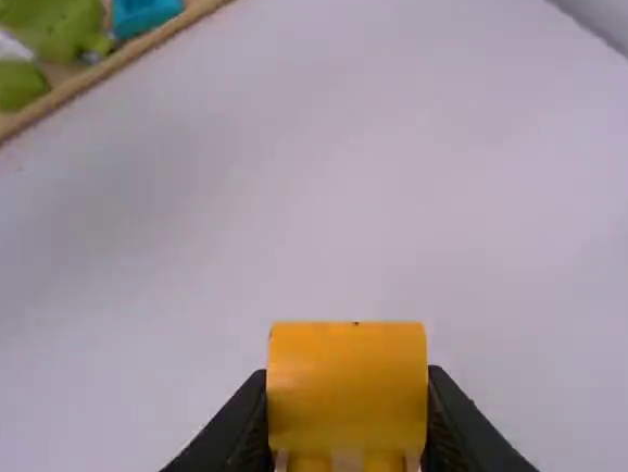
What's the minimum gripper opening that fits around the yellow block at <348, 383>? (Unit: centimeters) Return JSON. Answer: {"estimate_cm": 3.1}
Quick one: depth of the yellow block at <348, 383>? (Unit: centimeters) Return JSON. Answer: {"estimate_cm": 8.3}
